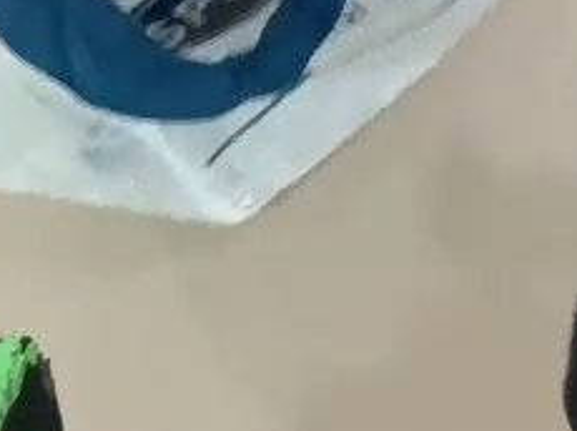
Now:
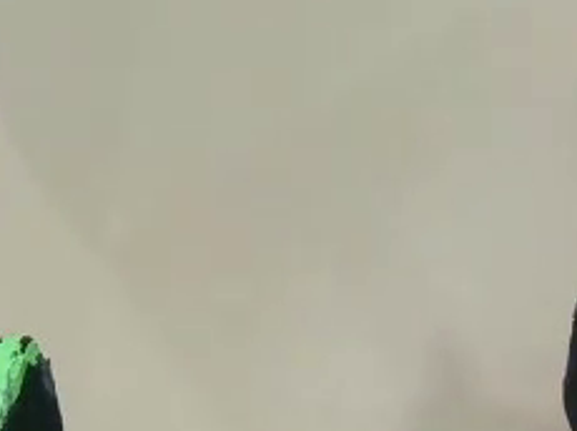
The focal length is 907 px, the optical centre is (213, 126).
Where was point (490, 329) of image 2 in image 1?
out of view
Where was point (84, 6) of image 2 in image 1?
out of view
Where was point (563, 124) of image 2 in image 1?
out of view
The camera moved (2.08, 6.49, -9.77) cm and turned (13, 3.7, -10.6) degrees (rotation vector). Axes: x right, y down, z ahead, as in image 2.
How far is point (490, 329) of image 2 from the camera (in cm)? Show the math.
In image 1: out of view, so can't triangulate
Depth ≈ 46.8 cm
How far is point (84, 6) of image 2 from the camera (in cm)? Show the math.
In image 1: out of view, so can't triangulate
Depth ≈ 60.2 cm
